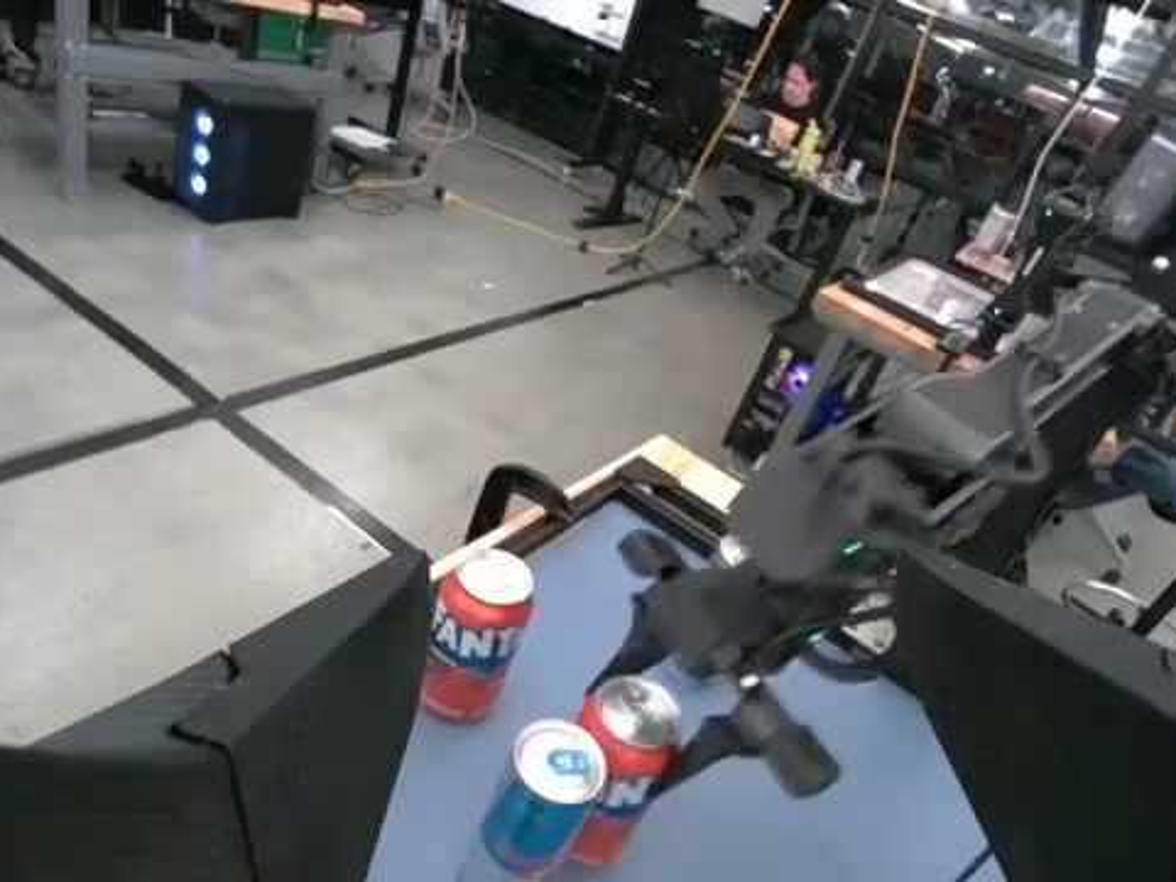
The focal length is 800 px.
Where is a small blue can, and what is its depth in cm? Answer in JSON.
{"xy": [552, 782], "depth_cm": 41.5}
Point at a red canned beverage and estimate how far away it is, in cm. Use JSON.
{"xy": [628, 719], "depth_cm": 47.6}
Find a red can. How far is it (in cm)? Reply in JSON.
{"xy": [488, 589], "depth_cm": 52.8}
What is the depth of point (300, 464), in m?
1.98
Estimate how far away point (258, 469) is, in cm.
192.6
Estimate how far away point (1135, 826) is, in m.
0.07
